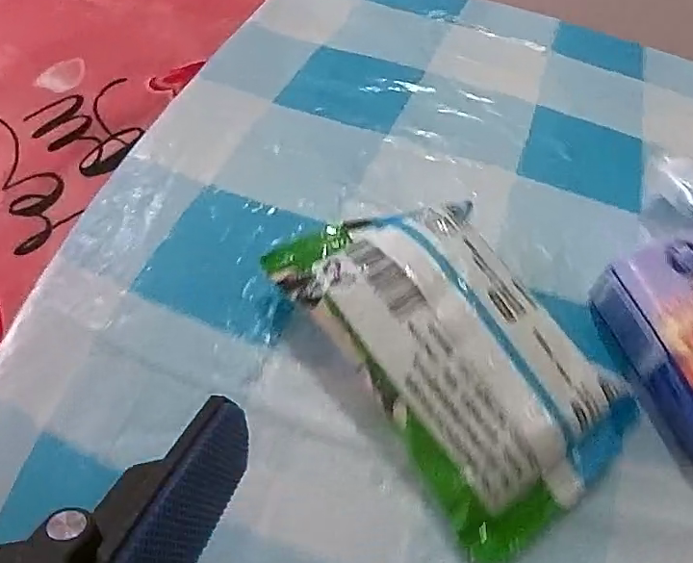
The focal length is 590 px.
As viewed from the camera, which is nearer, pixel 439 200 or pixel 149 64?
pixel 439 200

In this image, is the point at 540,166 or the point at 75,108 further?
the point at 75,108

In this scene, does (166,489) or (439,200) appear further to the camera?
(439,200)

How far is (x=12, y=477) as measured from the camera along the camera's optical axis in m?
0.15

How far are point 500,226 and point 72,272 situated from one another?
0.532ft

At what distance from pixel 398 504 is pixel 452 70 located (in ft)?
0.70

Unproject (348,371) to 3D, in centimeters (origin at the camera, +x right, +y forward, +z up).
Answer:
(0.0, 18.3, -2.8)

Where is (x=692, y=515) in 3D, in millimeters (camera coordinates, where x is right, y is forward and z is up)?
(103, 151, -76)

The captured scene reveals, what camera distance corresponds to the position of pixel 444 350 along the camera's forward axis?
0.518ft

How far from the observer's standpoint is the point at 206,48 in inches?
18.81

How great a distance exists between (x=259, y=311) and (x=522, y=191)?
11.7 centimetres

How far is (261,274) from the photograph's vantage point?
0.20m

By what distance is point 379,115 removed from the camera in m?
0.26

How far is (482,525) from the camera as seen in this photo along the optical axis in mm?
146

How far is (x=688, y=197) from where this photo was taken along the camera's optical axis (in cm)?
19.8

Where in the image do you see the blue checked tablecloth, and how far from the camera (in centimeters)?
(381, 110), 25.8 centimeters

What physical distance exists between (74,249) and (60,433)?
7.1 cm

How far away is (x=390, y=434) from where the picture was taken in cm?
17.1
